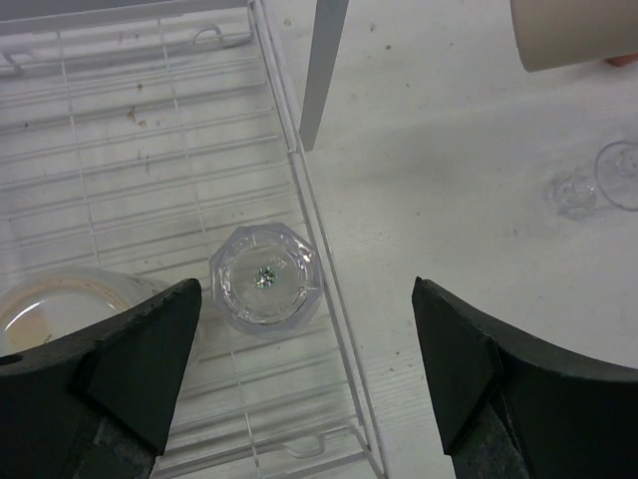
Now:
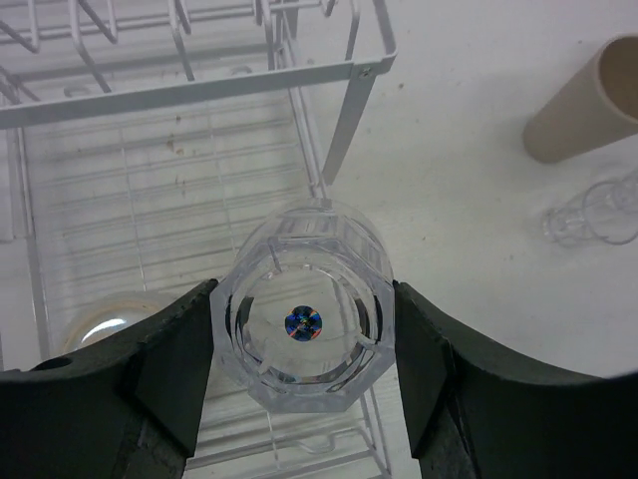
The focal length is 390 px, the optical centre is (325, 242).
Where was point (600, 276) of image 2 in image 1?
[613, 250]
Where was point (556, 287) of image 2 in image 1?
[566, 264]
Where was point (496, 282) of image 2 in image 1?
[500, 260]
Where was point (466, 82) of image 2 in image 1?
[459, 41]
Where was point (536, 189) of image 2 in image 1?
[540, 156]
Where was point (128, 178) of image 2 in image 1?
[82, 154]
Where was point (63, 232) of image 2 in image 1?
[8, 216]
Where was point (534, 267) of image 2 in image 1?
[541, 242]
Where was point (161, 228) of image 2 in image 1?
[122, 208]
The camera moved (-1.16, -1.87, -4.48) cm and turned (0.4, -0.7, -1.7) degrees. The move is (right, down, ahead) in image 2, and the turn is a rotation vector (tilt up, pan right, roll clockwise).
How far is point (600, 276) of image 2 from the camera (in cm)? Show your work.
In image 1: (613, 250)
Lens distortion: small
Without the rotation = (613, 250) rotated by (-0.4, 0.7, 1.7) degrees = (620, 262)
Disparity in x = 620 − 600 = 20 px
Pixels from centre = 620 − 325 = 295 px
Depth = (focal length × move right − pixels from centre × move ahead) ÷ disparity = (390 × (-1.16) − 295 × (-4.48)) ÷ 20 = (-452.4 − (-1321.6)) ÷ 20 = 869.2 ÷ 20 = 43.5 cm
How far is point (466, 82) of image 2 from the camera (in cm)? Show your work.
In image 1: (459, 41)
Lens distortion: small
Without the rotation = (459, 41) rotated by (-0.4, 0.7, 1.7) degrees = (470, 48)
Disparity in y = 48 − 82 = -34 px
Pixels from centre = 48 − 242 = -194 px
Depth = (focal length × move down − pixels from centre × move ahead) ÷ disparity = (390 × (-1.87) − (-194) × (-4.48)) ÷ (-34) = (-729.3 − 869.12) ÷ (-34) = -1598.42 ÷ (-34) = 47.0 cm
